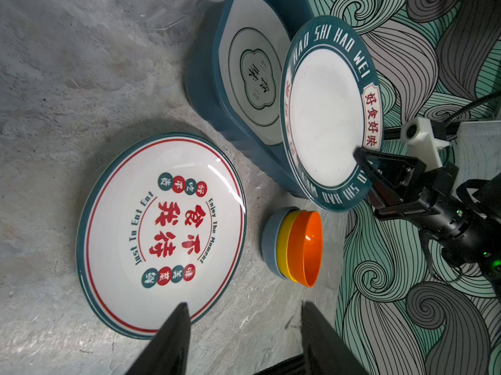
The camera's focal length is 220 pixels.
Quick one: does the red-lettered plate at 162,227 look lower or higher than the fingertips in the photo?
Higher.
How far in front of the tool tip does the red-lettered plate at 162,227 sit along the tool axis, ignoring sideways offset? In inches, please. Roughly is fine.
Around 5 in.
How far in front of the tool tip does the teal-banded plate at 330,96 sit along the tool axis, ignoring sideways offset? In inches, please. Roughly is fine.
Around 9 in.
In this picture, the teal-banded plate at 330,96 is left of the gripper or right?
Right.
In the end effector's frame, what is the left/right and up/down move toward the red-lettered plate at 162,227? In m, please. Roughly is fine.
0.09 m left, 0.06 m down.
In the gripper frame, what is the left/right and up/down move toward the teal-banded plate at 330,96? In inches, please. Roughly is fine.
4 in right, 2 in up.
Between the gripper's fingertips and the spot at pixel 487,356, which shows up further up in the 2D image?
The gripper's fingertips.
